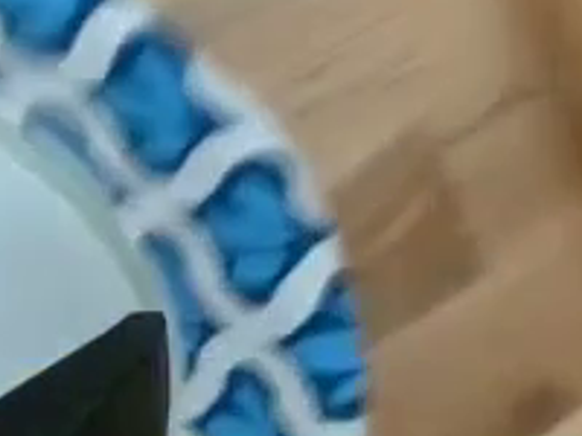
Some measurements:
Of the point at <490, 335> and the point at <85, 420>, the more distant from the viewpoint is the point at <490, 335>.
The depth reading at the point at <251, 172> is 15.1 centimetres.
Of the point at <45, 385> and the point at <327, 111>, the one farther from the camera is the point at <327, 111>.
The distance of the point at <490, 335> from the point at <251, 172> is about 8.9 centimetres.
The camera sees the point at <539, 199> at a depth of 21.6 centimetres.
